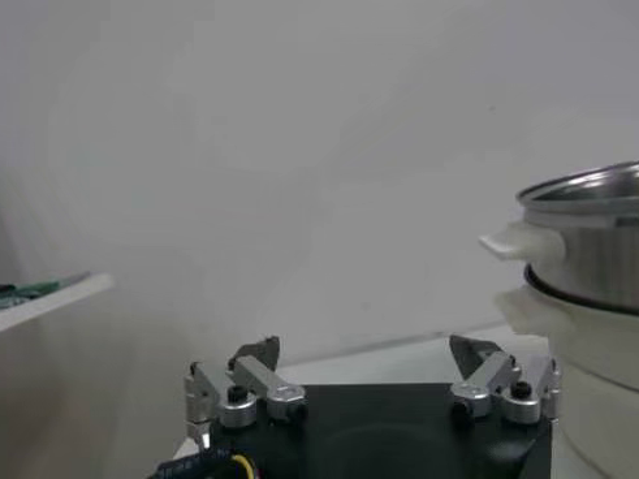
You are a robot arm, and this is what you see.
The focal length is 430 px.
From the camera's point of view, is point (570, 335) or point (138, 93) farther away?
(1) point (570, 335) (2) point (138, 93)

(2) point (138, 93)

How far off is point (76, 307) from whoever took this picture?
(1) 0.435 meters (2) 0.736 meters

(2) 0.736 meters

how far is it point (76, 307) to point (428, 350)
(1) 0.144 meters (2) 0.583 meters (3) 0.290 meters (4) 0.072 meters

(2) 0.583 meters

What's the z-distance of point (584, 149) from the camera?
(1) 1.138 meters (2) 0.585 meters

(2) 0.585 meters

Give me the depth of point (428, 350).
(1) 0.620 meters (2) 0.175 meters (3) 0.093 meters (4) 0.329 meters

(1) 0.620 meters

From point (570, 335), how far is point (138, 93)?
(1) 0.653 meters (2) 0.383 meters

(1) 0.653 meters

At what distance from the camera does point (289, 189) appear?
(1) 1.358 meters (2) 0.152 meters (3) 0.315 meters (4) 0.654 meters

(4) 0.654 meters

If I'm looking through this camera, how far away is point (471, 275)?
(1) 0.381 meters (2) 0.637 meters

(2) 0.637 meters

